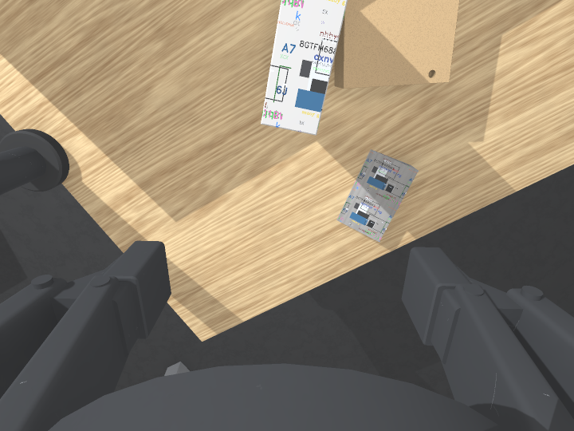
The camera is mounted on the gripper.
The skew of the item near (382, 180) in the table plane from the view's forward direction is 22°.
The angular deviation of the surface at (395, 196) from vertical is 66°.
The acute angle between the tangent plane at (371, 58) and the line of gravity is 90°.
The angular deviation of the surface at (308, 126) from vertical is 90°.
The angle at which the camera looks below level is 67°.
